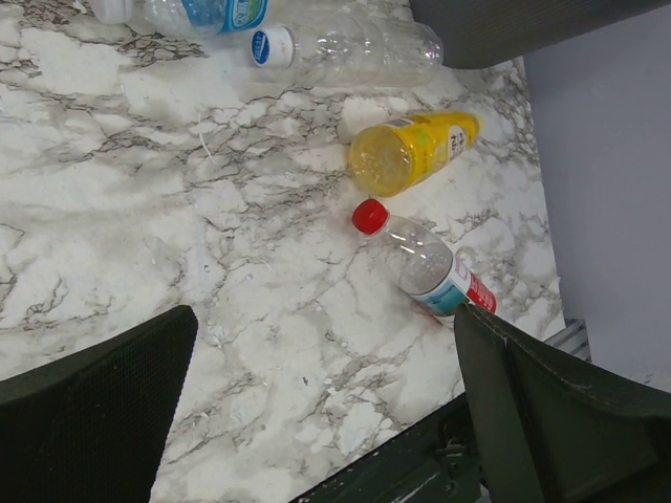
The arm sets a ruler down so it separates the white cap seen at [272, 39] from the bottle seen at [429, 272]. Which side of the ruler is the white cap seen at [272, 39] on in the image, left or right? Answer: left
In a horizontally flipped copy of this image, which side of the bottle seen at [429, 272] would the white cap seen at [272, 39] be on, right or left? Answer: right
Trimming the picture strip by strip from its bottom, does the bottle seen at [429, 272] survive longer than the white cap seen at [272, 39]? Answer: no
